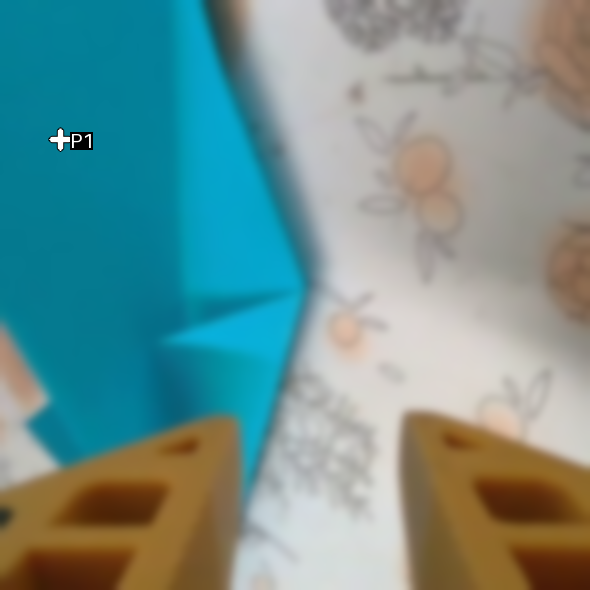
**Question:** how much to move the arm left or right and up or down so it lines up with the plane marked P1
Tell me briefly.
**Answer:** 5.9 centimetres left and 3.1 centimetres up, roughly.

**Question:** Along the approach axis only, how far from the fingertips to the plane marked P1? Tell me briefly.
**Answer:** Roughly 6.0 centimetres.

